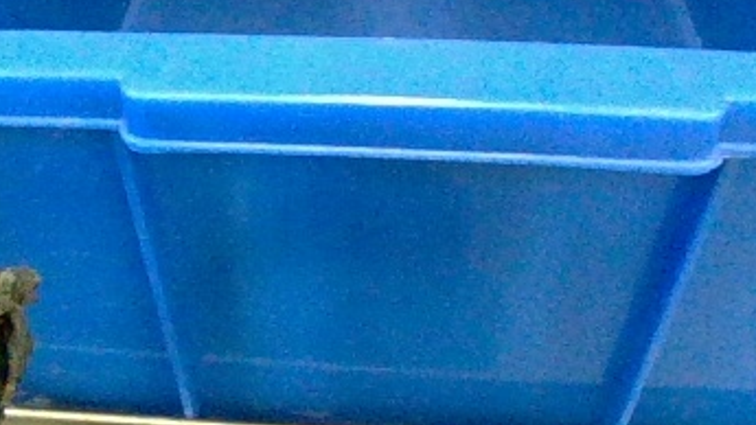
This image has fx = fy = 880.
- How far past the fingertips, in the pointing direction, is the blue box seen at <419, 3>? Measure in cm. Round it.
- About 39 cm, forward only.
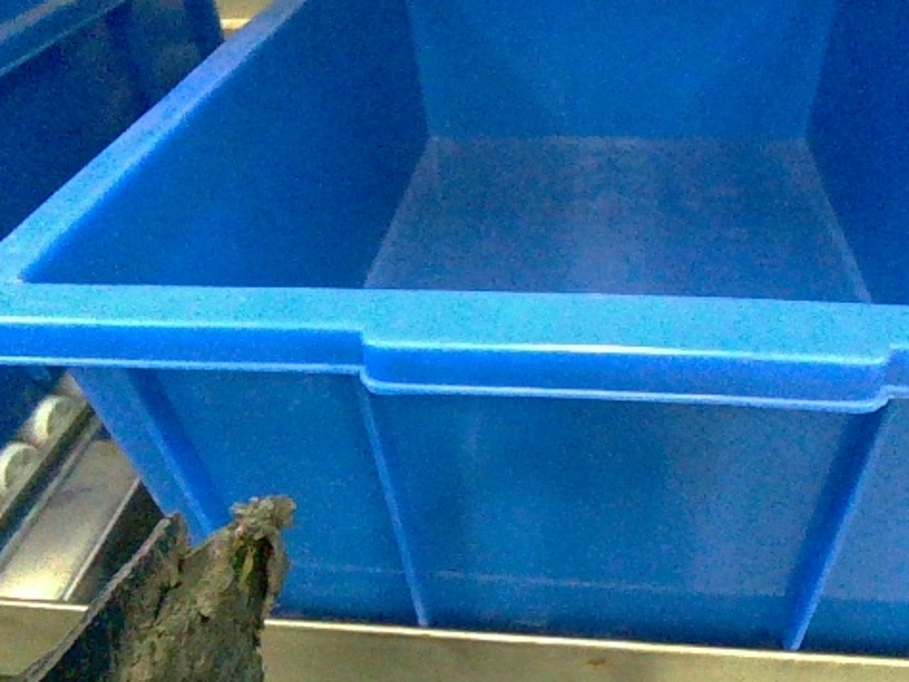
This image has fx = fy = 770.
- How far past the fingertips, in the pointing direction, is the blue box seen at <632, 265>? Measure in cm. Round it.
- About 39 cm, forward only.
